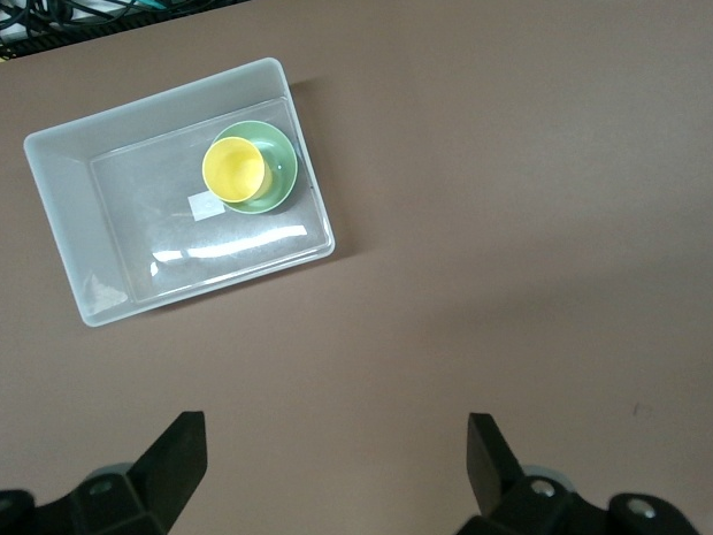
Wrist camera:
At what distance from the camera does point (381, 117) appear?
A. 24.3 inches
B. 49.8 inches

A.

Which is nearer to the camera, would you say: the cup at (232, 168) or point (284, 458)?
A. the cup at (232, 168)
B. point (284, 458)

A.

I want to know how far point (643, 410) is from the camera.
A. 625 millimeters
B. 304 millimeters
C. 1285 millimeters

A.

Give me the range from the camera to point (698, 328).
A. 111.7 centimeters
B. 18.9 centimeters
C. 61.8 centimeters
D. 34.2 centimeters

C.

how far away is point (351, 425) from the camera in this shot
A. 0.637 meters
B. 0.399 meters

A.

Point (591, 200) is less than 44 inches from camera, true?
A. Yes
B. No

A.

